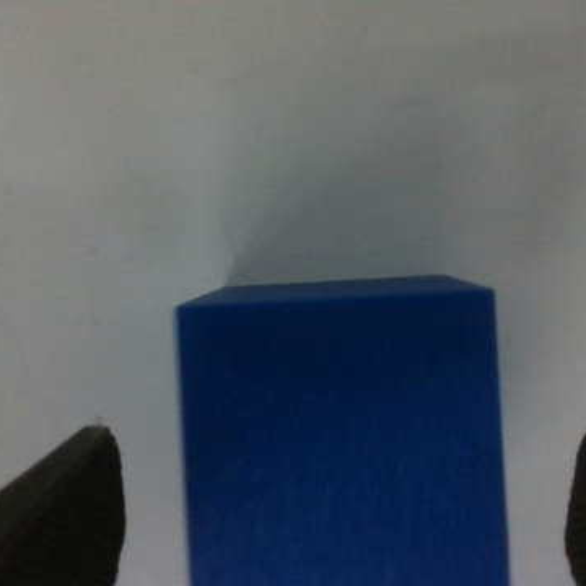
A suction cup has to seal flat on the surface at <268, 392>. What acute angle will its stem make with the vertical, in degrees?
About 1 degree
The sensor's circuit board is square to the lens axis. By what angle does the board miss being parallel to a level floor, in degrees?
About 2 degrees
